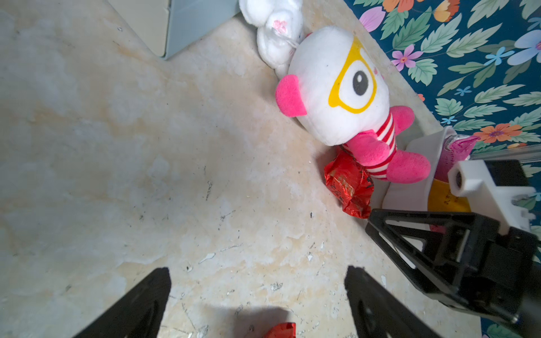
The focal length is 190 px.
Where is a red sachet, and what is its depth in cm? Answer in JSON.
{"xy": [348, 180], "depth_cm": 22.7}
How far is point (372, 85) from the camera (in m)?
0.18
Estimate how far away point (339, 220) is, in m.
0.26
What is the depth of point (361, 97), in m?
0.18
